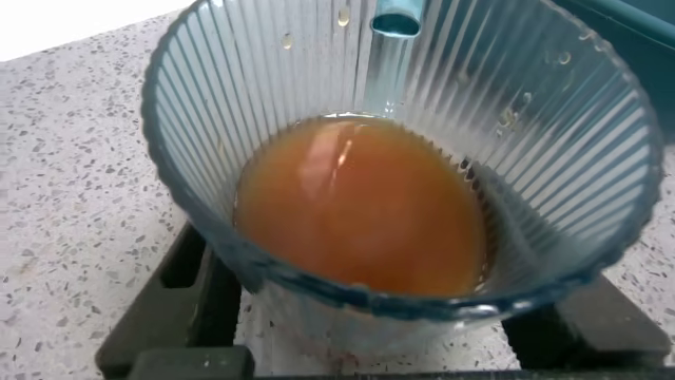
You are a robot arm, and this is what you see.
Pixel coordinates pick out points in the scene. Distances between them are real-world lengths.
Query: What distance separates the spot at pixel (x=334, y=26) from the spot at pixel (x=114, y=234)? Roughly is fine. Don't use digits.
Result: Thirteen centimetres.
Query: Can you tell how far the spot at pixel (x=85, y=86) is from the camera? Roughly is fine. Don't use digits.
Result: Twenty centimetres.
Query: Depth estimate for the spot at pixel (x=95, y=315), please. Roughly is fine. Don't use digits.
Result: Thirteen centimetres.
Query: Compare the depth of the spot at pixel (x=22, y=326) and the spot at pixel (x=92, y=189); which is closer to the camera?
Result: The spot at pixel (x=22, y=326).
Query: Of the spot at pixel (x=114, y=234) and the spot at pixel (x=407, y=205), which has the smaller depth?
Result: The spot at pixel (x=407, y=205).
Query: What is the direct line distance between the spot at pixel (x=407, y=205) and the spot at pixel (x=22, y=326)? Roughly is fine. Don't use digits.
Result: Fifteen centimetres.
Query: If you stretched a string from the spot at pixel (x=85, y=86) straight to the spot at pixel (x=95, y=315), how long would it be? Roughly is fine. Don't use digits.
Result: Fourteen centimetres.
